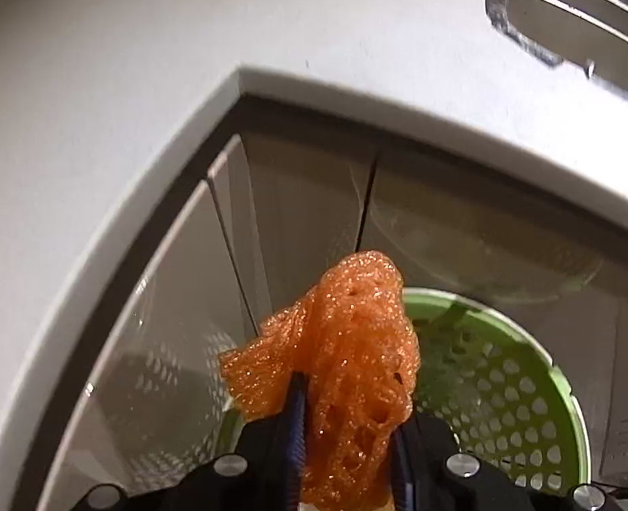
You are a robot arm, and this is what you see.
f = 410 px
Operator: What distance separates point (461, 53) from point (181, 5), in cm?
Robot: About 17.1 cm
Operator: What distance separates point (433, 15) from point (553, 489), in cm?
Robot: About 35.0 cm
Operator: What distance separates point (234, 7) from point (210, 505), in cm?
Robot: About 24.6 cm
